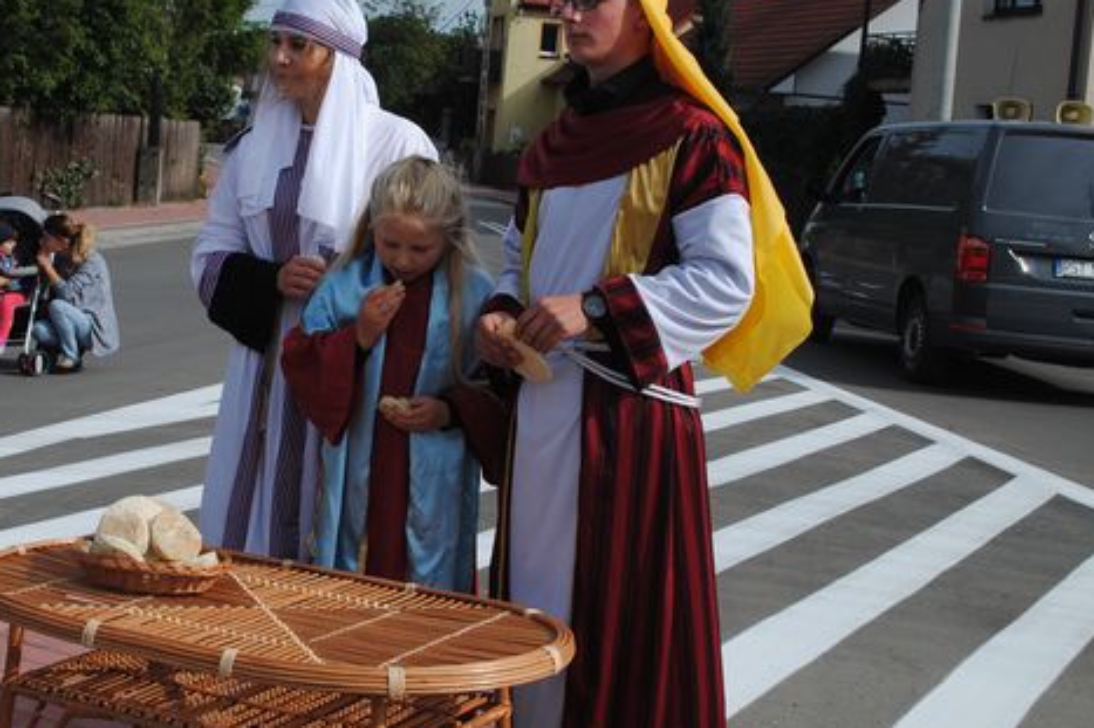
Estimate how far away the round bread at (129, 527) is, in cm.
384.2
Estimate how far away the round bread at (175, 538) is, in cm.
384.6
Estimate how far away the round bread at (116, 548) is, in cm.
384.0
